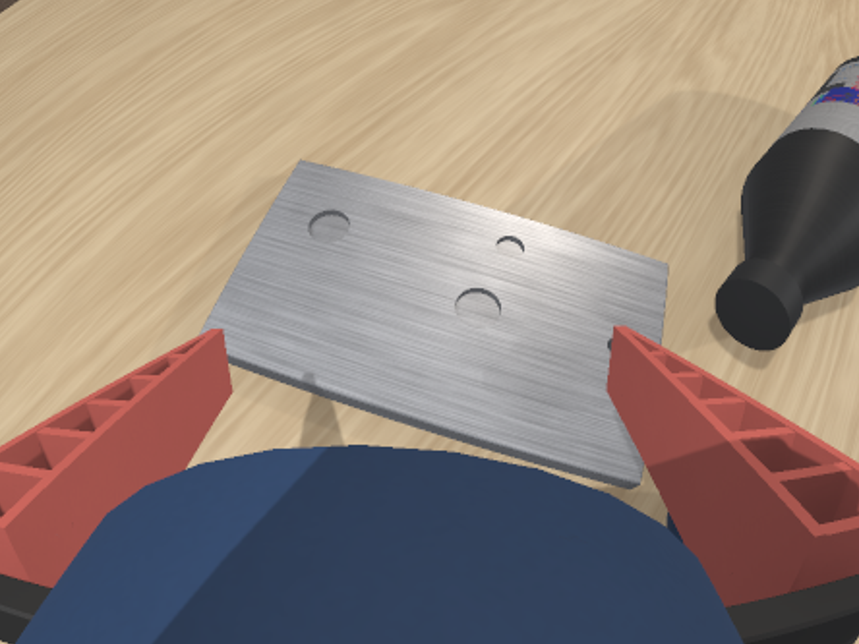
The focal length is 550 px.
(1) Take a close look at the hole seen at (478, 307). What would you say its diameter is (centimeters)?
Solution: approximately 1.6 centimeters
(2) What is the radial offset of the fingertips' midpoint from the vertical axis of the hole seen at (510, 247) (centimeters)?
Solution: approximately 7.5 centimeters
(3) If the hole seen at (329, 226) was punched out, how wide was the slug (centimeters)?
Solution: approximately 1.6 centimeters
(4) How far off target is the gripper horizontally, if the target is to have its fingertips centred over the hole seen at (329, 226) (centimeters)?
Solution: approximately 8.1 centimeters
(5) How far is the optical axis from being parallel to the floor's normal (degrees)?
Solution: approximately 28°
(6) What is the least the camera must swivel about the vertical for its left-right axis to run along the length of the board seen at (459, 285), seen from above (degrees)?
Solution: approximately 18°
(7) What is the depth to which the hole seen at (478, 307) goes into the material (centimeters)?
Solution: approximately 0.3 centimeters
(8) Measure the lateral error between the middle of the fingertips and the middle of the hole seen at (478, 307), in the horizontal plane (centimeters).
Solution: approximately 4.6 centimeters
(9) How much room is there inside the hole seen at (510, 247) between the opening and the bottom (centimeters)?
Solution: approximately 0.3 centimeters
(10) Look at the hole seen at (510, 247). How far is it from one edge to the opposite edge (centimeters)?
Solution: approximately 1.1 centimeters
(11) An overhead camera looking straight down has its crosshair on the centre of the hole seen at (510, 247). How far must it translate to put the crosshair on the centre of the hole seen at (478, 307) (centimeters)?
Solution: approximately 3.0 centimeters
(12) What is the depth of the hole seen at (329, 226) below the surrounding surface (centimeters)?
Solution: approximately 0.3 centimeters
